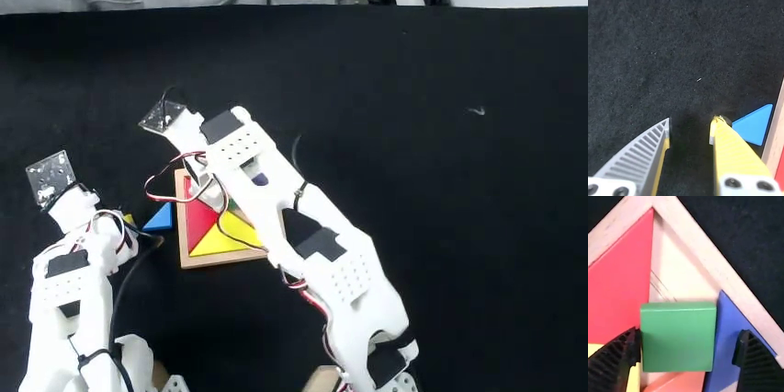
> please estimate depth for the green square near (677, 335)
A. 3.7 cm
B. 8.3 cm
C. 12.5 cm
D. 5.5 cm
C
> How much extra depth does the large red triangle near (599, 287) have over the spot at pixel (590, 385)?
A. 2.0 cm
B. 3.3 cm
B
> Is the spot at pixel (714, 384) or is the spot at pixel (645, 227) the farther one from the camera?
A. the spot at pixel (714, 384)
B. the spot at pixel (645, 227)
A
